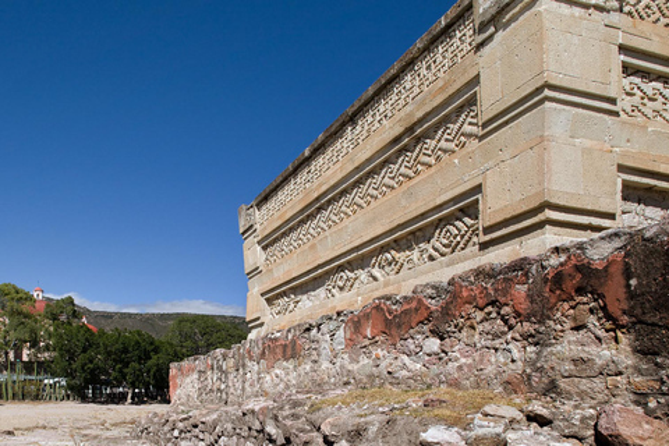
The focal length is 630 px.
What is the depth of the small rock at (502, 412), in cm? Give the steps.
Edges: (481, 409), (524, 417)
Actual size ≈ 16.9 cm
Size in the image = √((524 - 481)² + (417 - 409)²) = 44 px
Depth = focal length × actual size / size in the image = 630 × 16.9 / 44 = 242.0 cm
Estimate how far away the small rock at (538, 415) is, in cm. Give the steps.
Edges: (524, 408), (553, 421)
Actual size ≈ 11.7 cm
Size in the image = √((553 - 524)² + (421 - 408)²) = 32 px
Depth = focal length × actual size / size in the image = 630 × 11.7 / 32 = 230.3 cm
